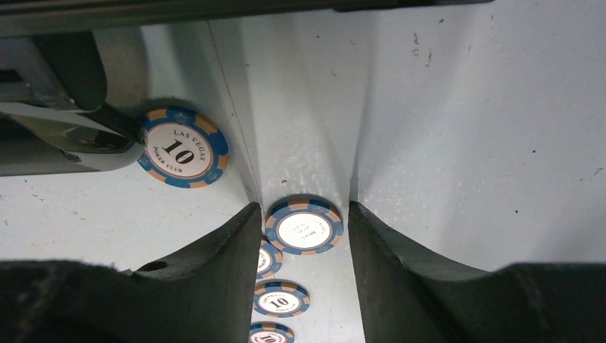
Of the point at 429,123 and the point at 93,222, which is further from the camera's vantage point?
the point at 93,222

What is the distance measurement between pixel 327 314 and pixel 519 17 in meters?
0.196

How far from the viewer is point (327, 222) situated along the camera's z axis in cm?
15.4

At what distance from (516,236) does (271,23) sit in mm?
161

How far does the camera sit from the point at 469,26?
0.323 feet

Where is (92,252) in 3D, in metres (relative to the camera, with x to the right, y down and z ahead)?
(-0.122, 0.046, 0.174)

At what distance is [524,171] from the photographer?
13.5 centimetres

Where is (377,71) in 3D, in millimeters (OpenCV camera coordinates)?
(25, -36, 108)

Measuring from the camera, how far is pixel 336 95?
0.373 feet

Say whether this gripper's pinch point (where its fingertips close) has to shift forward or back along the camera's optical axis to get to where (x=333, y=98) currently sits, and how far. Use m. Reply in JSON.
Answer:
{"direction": "back", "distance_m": 0.035}

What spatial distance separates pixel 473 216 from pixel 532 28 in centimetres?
8.8

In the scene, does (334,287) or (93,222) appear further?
(334,287)

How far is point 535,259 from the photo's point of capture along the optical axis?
0.571 ft

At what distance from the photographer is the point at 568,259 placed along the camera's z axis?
17.4cm

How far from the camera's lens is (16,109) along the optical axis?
7.1 centimetres

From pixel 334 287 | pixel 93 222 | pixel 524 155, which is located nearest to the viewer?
pixel 524 155

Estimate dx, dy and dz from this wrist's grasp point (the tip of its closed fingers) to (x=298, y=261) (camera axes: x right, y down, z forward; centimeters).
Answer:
(-0.4, 3.4, 2.7)

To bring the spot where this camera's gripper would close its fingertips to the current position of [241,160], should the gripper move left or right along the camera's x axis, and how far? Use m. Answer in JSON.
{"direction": "left", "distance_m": 0.027}

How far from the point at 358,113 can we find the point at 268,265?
0.345ft

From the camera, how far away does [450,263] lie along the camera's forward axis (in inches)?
3.04

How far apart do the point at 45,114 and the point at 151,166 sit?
62mm

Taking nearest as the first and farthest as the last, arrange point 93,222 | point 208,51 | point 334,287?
point 208,51 < point 93,222 < point 334,287

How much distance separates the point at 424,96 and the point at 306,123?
45mm

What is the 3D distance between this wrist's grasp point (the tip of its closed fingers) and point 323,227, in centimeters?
1.5

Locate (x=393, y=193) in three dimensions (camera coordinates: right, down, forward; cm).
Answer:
(4.1, 1.0, 14.4)

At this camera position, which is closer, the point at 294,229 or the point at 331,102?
the point at 331,102

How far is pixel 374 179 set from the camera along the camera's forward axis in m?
0.138
